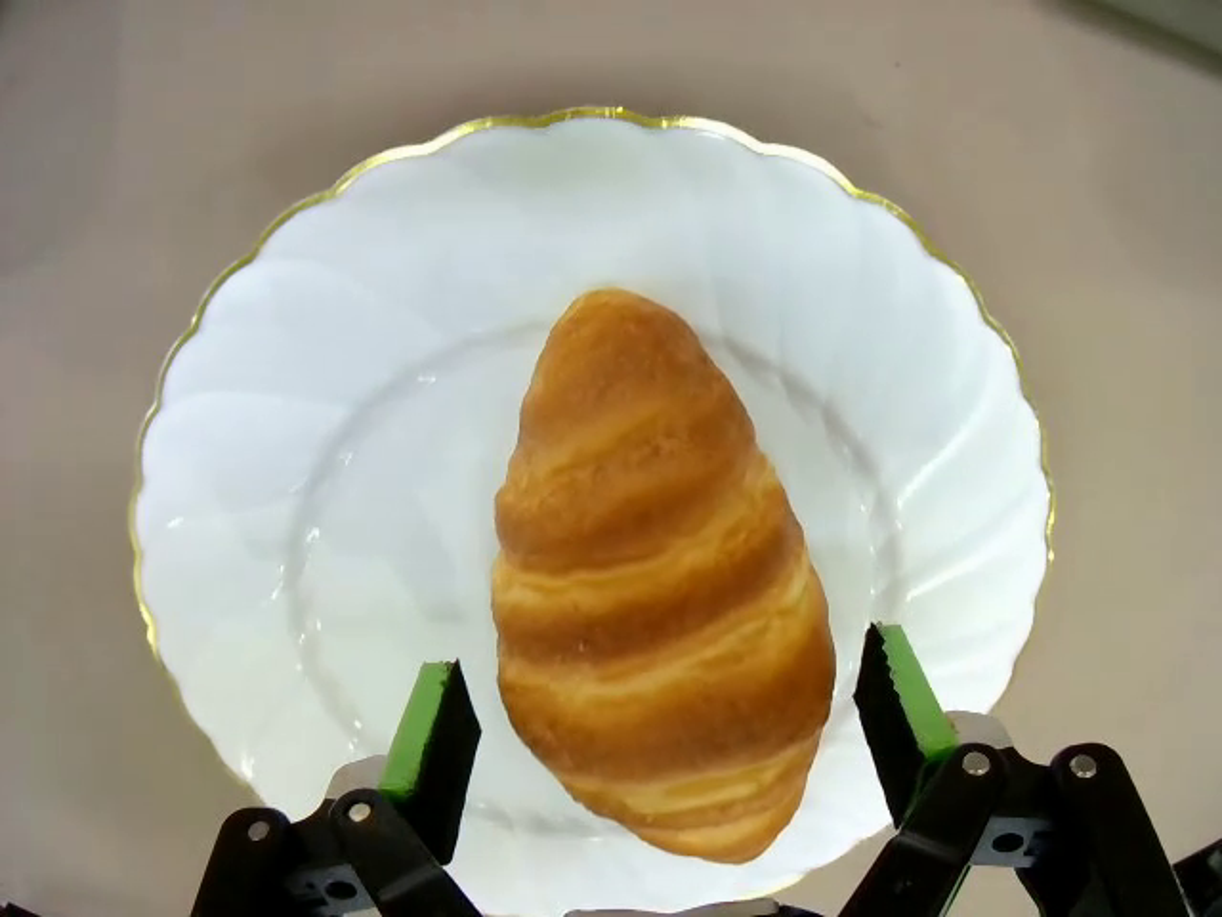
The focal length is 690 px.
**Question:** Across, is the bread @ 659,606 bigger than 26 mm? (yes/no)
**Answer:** Yes.

